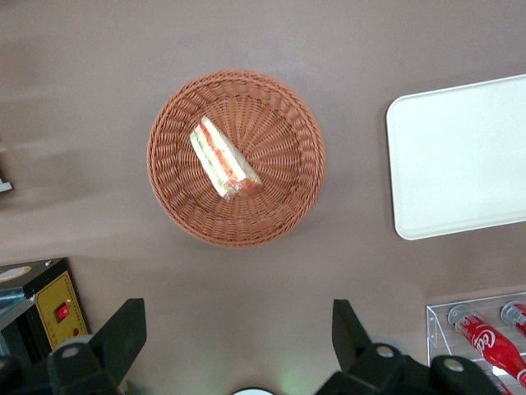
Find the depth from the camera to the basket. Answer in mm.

575 millimetres.

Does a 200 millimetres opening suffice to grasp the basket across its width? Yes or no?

No.

